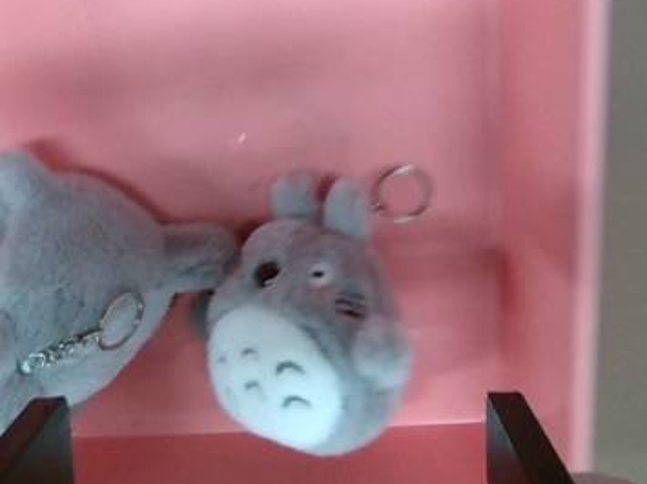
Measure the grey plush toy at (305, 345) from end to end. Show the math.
Actual size ≈ 9.4 cm
Edges: (269, 222), (338, 454)
Size in the image = √((338 - 269)² + (454 - 222)²) = 242 px
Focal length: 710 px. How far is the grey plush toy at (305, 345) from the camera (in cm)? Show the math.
Distance = focal length · actual size / size in the image = 710 · 9.4 / 242 = 27.6 cm
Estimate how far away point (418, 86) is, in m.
0.29
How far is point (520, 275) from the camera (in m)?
0.28
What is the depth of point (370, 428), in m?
0.27
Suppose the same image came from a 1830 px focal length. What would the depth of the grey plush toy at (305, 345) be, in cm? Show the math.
Distance = focal length · actual size / size in the image = 1830 · 9.4 / 242 = 71.1 cm
